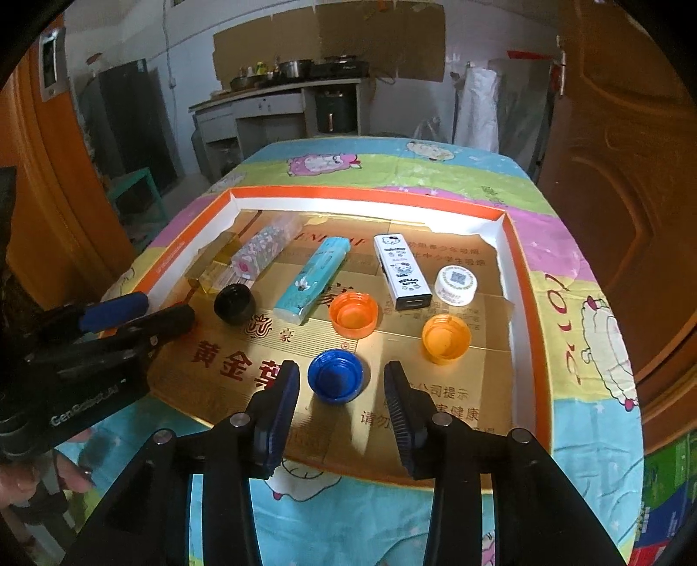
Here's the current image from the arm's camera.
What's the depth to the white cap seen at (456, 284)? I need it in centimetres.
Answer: 17.4 cm.
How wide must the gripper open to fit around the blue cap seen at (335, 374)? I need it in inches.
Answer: 1.2 in.
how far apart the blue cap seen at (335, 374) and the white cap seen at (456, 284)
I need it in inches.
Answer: 4.0 in.
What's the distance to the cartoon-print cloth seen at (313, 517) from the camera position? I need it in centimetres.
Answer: 10.1 cm.
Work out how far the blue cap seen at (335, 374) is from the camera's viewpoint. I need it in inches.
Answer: 5.7 in.
